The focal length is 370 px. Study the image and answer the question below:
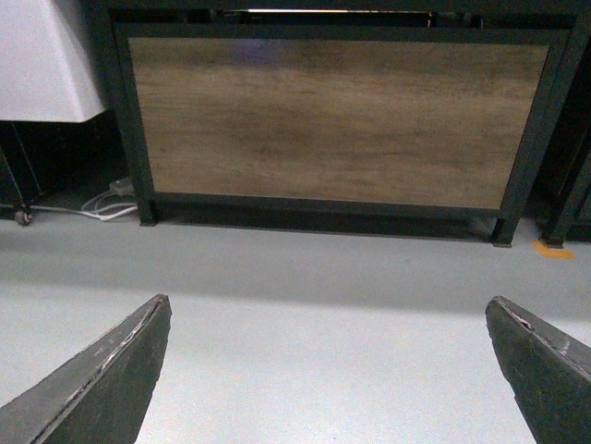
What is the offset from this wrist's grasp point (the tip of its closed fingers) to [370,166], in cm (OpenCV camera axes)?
(19.2, -18.1, 88.0)

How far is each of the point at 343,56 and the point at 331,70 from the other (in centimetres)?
4.2

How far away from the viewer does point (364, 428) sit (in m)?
0.602

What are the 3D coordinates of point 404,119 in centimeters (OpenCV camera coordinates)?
(27.0, -26.4, 90.7)

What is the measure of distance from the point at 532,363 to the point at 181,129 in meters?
1.003

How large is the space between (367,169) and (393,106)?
17.4cm

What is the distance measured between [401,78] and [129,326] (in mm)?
907

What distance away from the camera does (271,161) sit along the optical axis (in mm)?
998

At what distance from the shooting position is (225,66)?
34.68 inches

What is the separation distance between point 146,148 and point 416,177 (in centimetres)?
74.4

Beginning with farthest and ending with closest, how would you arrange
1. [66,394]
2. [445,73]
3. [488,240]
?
[488,240] > [445,73] > [66,394]

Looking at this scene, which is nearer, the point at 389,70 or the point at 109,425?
the point at 109,425

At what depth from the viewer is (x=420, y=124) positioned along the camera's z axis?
2.983 feet

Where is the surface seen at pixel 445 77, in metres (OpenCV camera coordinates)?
(0.349, -0.348, 0.851)

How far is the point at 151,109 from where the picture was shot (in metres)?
0.953

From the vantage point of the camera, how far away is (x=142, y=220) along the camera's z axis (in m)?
1.145

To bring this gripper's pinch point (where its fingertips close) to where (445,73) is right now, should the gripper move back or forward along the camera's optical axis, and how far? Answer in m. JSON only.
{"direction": "forward", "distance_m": 0.746}

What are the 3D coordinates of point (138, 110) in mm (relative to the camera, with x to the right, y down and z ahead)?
(-414, -305, 961)

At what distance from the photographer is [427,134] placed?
922 mm

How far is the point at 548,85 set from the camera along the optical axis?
0.846m

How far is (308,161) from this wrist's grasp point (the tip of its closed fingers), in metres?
0.910

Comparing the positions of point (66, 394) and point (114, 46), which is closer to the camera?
point (66, 394)

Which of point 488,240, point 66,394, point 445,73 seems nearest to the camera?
point 66,394

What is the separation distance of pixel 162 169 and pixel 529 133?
972 mm

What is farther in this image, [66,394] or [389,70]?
[389,70]

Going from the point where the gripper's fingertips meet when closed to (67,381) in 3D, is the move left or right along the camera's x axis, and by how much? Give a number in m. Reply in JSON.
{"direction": "left", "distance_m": 0.050}

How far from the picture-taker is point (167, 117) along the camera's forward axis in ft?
3.152
